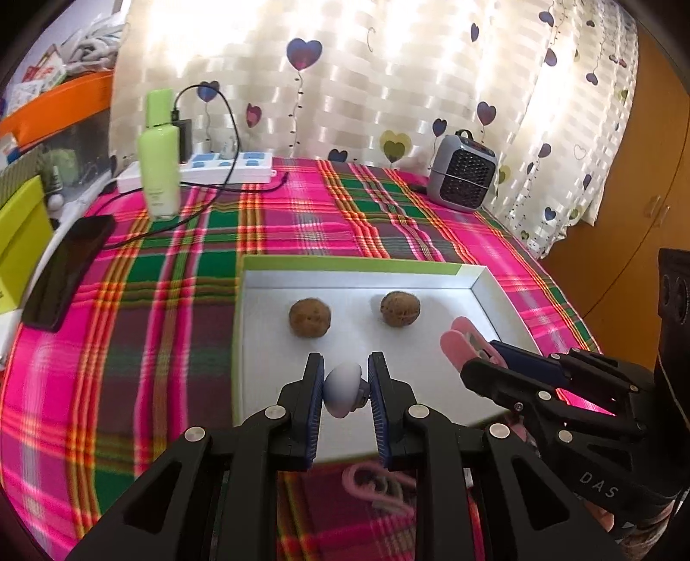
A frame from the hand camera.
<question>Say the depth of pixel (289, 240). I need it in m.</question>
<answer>The z-distance from the camera to pixel (289, 240) is 0.267 meters.</answer>
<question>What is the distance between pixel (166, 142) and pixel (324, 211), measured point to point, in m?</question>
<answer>Pixel (324, 211) lies at a distance from pixel (166, 142) of about 0.211 meters.</answer>
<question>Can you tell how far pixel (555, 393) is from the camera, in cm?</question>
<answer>The camera sees pixel (555, 393) at a depth of 8.9 centimeters.</answer>
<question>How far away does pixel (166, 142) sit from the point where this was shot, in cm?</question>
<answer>Relative to the camera, pixel (166, 142) sits at a depth of 19.4 centimeters.</answer>
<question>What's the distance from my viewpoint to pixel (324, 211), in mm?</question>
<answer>The z-distance from the camera to pixel (324, 211) is 326 millimeters.</answer>
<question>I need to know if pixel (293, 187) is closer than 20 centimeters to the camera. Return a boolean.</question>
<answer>False</answer>
